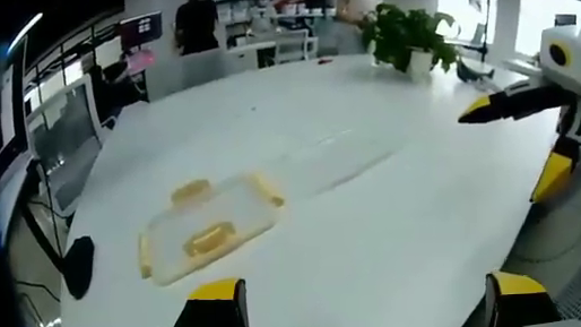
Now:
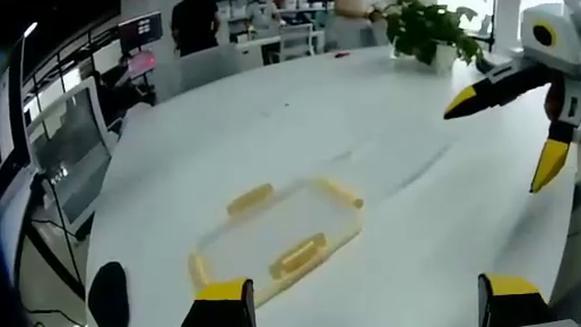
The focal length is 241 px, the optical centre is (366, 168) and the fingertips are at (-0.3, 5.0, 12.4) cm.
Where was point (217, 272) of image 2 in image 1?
[156, 249]
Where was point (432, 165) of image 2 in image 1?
[369, 168]
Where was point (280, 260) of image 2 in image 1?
[192, 241]
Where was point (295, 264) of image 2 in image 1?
[206, 246]
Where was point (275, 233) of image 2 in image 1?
[205, 221]
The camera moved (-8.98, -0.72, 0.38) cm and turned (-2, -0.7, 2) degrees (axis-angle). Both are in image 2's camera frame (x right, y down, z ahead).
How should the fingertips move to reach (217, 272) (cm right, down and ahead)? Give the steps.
Same point in image 1: (156, 249)
Lens distortion: too large to triangulate
Estimated depth ~ 19.2 cm
Right of the camera ~ -15.2 cm
Down from the camera ~ 10.5 cm
Offset = (right, down, depth) - fingertips = (-15.2, 10.5, 19.2) - (-0.3, 5.0, 12.4) = (-14.9, 5.5, 6.8) cm
Between the fingers? no
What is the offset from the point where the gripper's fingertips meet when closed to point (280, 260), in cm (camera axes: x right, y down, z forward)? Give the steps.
Same point in image 1: (192, 241)
Lens distortion: too large to triangulate
Estimated depth ~ 17.7 cm
Right of the camera ~ -7.0 cm
Down from the camera ~ 7.5 cm
Offset = (right, down, depth) - fingertips = (-7.0, 7.5, 17.7) - (-0.3, 5.0, 12.4) = (-6.7, 2.5, 5.3) cm
Between the fingers? no
